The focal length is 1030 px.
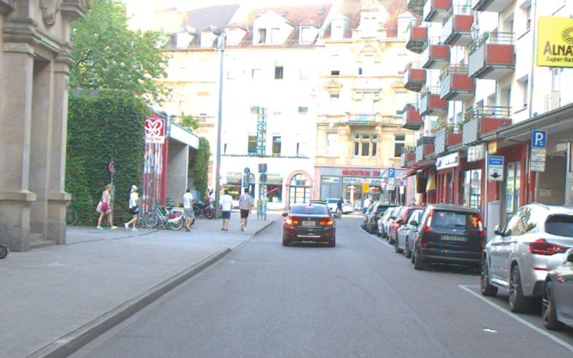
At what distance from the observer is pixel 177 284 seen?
18.4 meters

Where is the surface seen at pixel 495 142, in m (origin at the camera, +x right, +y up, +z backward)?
(8.08, 1.33, -39.49)

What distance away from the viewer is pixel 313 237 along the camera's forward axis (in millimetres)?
33819

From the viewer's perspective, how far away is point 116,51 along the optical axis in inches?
2245

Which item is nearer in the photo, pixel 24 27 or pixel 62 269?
pixel 62 269

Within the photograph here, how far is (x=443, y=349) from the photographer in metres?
10.9

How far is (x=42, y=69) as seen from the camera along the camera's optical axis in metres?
25.6

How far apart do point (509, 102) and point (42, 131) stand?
2413 centimetres

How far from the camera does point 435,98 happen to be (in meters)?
60.7

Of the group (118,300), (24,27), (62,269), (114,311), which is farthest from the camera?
(24,27)

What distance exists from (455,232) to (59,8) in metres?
10.8

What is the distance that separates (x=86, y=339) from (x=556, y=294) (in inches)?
245

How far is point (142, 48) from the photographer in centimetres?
6358

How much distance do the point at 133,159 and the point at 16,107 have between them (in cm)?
2111

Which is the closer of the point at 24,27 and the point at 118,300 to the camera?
the point at 118,300

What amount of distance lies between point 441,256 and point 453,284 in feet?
11.9

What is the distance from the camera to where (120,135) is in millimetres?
43632

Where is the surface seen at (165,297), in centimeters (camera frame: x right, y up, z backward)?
(-191, -180, -1642)

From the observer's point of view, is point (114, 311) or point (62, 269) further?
point (62, 269)

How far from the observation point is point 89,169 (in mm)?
43692

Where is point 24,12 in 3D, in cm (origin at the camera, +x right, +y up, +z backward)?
(-564, 343, -2253)

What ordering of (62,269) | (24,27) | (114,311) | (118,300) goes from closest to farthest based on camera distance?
1. (114,311)
2. (118,300)
3. (62,269)
4. (24,27)

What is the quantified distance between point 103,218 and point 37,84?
730 inches
